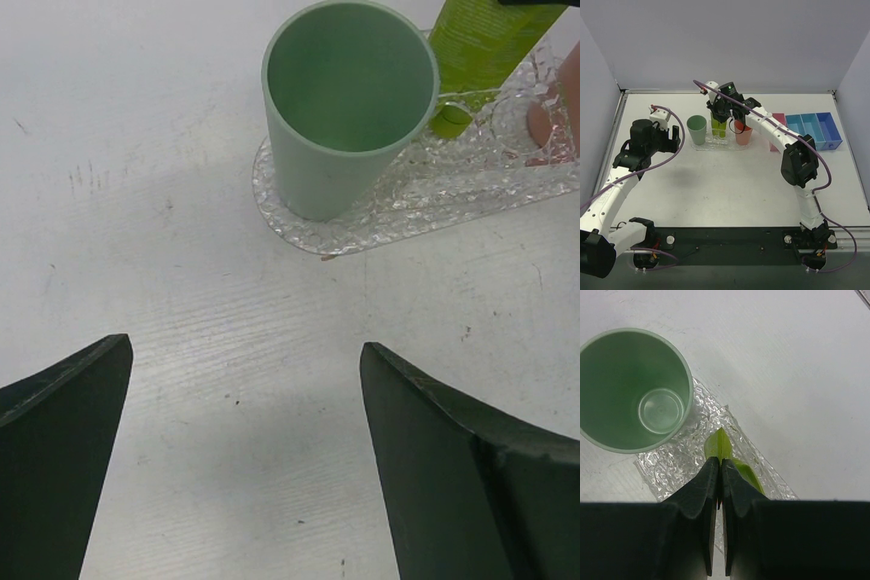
Input: Now determine: the spot at 176,546 or the spot at 241,110, which is farther from the camera? Tell me briefly.
Output: That would be the spot at 241,110.
Input: Now determine: the spot at 577,39 or the spot at 355,504, which is farther from the camera? Tell me briefly.
Output: That would be the spot at 577,39.
Input: Now determine: the white table located at 57,181 or the spot at 356,36, which is farther from the camera? Tell me briefly.
Output: That would be the white table located at 57,181.
Input: Now determine: the spot at 398,152 or the spot at 148,222, which is farther from the camera? Tell me briefly.
Output: That would be the spot at 148,222.
Input: Let me check the distance from the white table located at 57,181 to the spot at 148,222. Tell me briefly.
Output: It comes to 0.077 m.
Input: dist the spot at 356,36 to the spot at 241,110? Tell me briefly.
Output: I'd say 0.132 m.
Input: Measure the straight-line distance from the spot at 355,504 to the spot at 577,39. Tell me briefly.
Output: Around 0.407 m, point to point.
